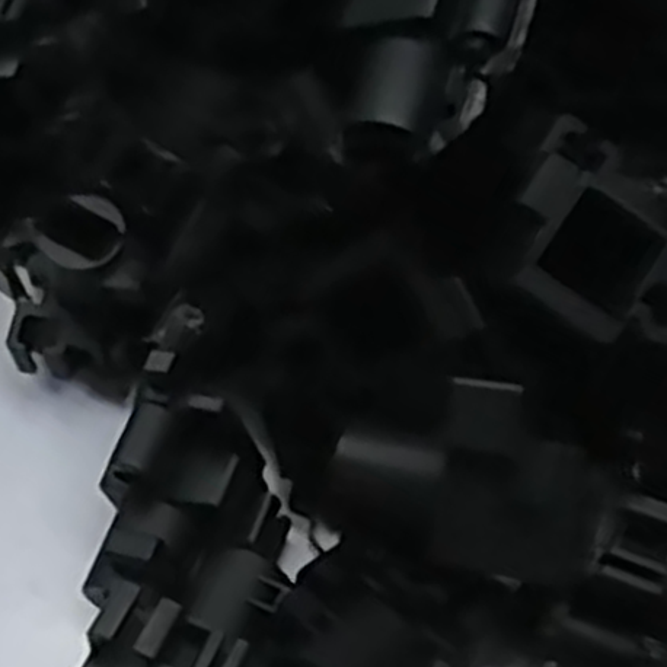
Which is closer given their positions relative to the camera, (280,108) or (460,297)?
(460,297)

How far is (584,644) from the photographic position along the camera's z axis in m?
0.336

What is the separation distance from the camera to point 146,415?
1.102 feet

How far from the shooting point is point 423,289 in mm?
317

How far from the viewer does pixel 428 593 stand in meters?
0.302

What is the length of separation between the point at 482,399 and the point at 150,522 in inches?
4.46

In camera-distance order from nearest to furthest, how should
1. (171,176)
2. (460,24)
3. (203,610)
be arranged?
(203,610) < (460,24) < (171,176)

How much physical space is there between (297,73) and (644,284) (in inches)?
5.61

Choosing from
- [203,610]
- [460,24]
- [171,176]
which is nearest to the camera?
[203,610]

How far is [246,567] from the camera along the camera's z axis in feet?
1.076

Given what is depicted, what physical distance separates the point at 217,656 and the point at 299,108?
7.43 inches

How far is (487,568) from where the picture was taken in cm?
29.6

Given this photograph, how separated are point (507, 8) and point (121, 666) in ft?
0.723

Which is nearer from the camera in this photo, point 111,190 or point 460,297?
point 460,297

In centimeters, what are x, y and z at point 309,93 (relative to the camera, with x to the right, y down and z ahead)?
(-0.8, -8.1, 38.8)

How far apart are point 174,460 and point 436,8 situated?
6.14 inches

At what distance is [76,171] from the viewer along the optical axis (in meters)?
0.382

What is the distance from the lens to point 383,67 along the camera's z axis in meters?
0.354

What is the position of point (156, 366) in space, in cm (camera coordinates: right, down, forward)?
(-5.3, 1.0, 33.6)

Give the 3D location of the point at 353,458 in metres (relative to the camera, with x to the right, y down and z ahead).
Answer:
(0.005, 0.034, 0.307)

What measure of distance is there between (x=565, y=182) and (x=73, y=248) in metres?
0.155

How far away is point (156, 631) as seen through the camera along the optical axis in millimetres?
294
